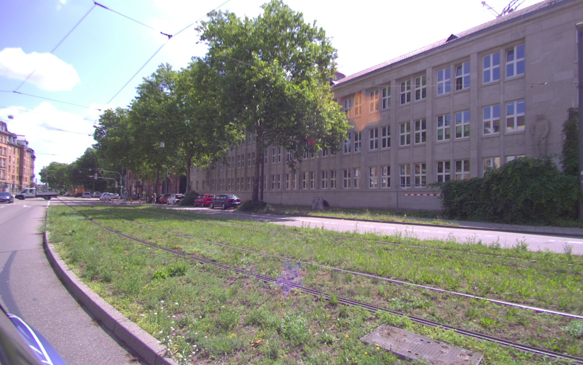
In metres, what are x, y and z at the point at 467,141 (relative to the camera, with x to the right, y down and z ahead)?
(12.68, -2.84, 22.85)

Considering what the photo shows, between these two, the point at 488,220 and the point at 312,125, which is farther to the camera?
the point at 312,125

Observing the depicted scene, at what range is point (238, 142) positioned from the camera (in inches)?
1732

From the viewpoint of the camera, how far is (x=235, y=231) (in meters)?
11.1

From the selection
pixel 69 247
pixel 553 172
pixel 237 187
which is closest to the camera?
pixel 69 247

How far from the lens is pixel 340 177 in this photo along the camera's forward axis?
3255cm

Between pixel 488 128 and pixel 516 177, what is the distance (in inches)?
389

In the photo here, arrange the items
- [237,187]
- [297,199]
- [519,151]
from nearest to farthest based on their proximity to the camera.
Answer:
[519,151] < [297,199] < [237,187]

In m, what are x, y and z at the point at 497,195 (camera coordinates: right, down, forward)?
(10.42, 0.64, 16.12)

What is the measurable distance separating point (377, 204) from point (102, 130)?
6012 centimetres

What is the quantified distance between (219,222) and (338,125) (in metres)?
14.1

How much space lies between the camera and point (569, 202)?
14361mm

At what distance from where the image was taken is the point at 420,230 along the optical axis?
14.1m

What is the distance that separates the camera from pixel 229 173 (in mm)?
52985

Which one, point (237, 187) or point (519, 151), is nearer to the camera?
point (519, 151)

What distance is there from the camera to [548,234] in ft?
40.6

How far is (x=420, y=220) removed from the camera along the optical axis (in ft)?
60.4

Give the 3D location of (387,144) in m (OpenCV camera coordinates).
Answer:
(9.80, -3.75, 32.36)

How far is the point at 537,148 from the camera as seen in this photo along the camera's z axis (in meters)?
19.1

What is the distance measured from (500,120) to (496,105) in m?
1.05

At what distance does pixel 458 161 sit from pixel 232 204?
19.4 m

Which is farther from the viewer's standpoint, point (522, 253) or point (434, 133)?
point (434, 133)

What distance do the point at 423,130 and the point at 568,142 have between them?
35.2ft
